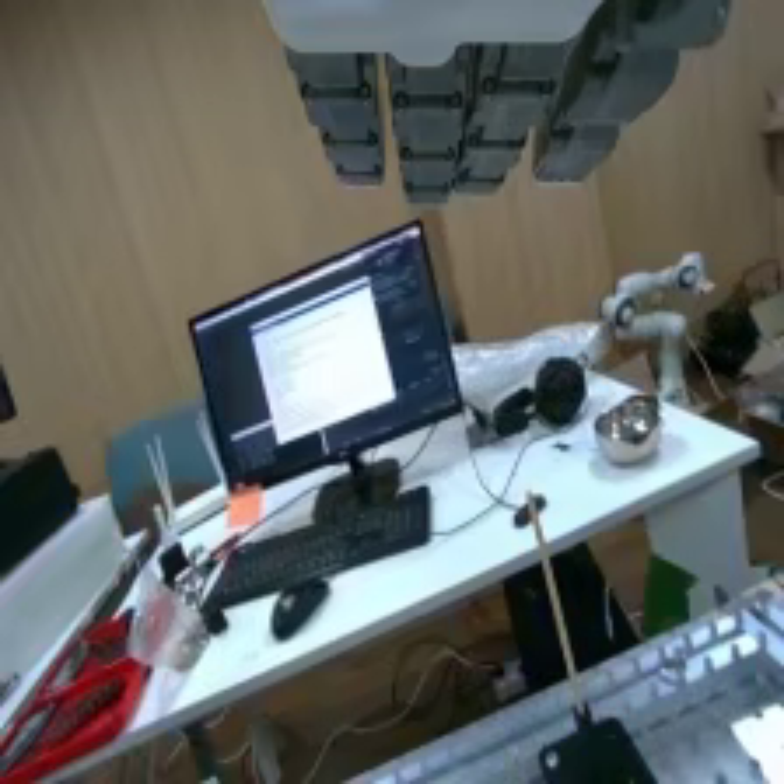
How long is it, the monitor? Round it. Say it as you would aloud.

fifty-three centimetres

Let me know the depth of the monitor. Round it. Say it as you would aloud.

one hundred five centimetres

